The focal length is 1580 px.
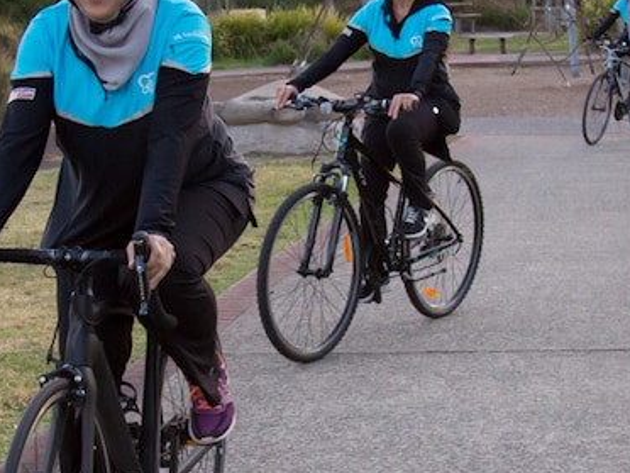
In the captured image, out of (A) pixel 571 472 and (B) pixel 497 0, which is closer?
(A) pixel 571 472

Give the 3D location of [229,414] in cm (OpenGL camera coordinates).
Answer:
(-23, -49, -431)

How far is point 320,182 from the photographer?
6711 millimetres

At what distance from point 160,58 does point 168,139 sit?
24 cm

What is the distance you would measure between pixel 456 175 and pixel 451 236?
1.35 feet

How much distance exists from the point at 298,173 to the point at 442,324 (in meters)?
6.50

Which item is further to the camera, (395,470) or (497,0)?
(497,0)

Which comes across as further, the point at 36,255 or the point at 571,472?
the point at 571,472

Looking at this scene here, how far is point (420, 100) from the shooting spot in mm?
7177

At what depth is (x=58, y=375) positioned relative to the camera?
342cm

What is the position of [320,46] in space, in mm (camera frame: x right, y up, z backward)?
(117, 3759, -31310)

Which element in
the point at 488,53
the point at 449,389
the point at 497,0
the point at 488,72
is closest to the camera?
the point at 449,389

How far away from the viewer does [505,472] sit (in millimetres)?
5100

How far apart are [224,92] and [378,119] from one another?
1895 centimetres

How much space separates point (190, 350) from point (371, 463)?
1359 millimetres

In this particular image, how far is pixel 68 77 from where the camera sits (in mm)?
3836

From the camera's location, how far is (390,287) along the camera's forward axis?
871 centimetres

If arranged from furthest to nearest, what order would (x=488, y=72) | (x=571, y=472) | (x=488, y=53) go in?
(x=488, y=53) > (x=488, y=72) > (x=571, y=472)

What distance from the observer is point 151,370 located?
157 inches

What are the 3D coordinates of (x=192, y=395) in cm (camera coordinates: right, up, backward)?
(-33, -43, -427)

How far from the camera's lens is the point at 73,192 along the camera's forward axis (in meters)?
3.98

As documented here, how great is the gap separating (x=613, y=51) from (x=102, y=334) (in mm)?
12999

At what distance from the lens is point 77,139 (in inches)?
153
